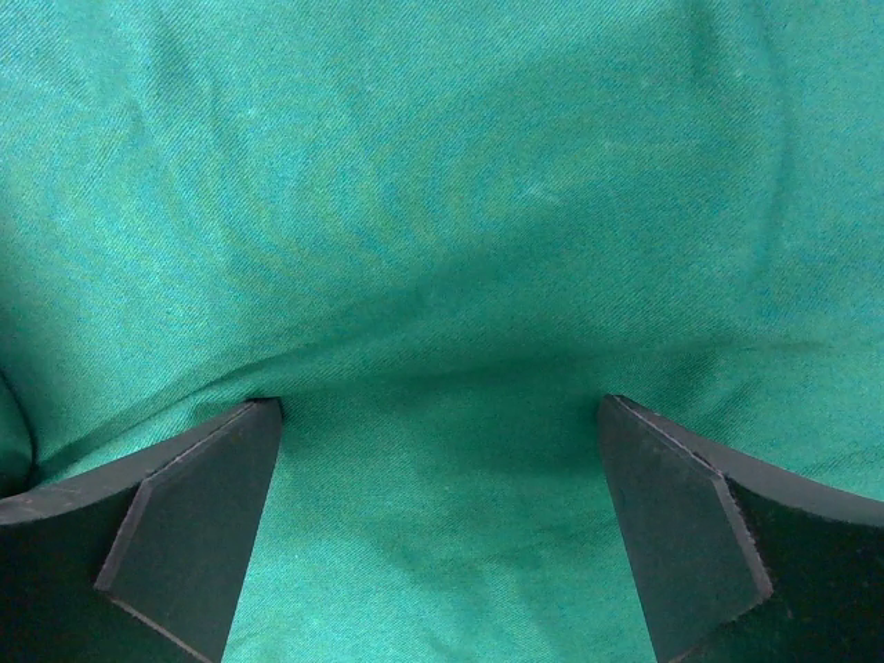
Prompt: Would the gripper still be short of the cloth at pixel [437, 224] after advancing 30 mm in the direction it points?
Response: no

